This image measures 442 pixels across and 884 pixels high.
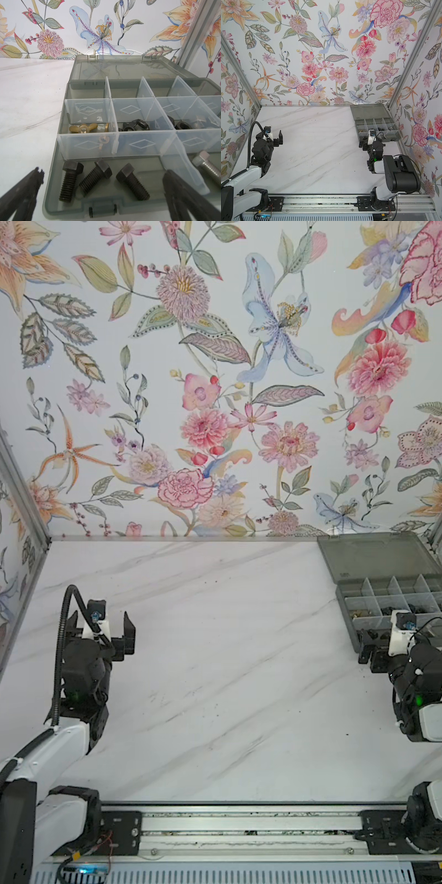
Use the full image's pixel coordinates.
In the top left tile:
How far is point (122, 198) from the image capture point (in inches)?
4.67

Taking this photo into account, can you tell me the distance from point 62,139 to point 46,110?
13.2cm

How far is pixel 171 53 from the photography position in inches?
18.41

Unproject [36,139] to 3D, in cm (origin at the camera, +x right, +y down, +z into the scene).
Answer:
(-12.4, 4.5, 20.3)

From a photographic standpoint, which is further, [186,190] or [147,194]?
[147,194]

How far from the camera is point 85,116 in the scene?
21.6 centimetres

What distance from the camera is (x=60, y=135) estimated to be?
0.457 ft

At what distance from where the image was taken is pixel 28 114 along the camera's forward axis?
236mm

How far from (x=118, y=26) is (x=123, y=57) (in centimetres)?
9.3

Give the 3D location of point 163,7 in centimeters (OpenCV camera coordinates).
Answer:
(15.5, -28.6, 37.7)

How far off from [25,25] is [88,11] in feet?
0.681

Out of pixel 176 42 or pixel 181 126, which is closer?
pixel 181 126

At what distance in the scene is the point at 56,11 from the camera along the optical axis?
0.363 m

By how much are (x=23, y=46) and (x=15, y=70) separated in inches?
5.08

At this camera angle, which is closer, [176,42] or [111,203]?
[111,203]

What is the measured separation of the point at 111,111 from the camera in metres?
0.185

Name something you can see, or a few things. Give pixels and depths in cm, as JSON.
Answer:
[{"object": "silver screw", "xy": [213, 173], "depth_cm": 18.0}, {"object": "containers", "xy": [87, 142], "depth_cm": 15.4}]

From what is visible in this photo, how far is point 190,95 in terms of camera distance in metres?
0.230
